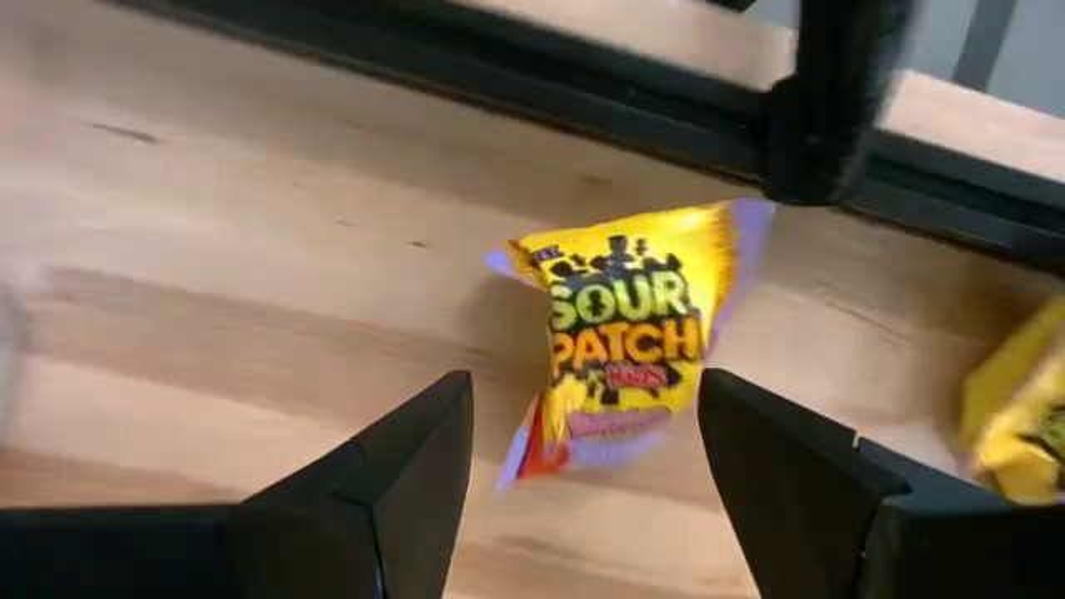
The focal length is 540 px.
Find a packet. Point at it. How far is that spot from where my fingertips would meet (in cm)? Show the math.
Where the fingertips would meet: at (595, 391), depth ~ 10.9 cm
Packet: at (638, 273), depth ~ 12.7 cm
Ahead = object depth - fingertip depth = 12.7 - 10.9 = 1.8 cm
Right of the fingertips ~ 1.2 cm
Down from the fingertips ~ -2.4 cm
Distance = sqrt(ahead**2 + right**2 + down**2) = sqrt(1.8**2 + 1.2**2 + (-2.4)**2) = 3.2 cm
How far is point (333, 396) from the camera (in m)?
0.156
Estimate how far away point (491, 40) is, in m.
0.134
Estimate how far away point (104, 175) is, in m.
0.145
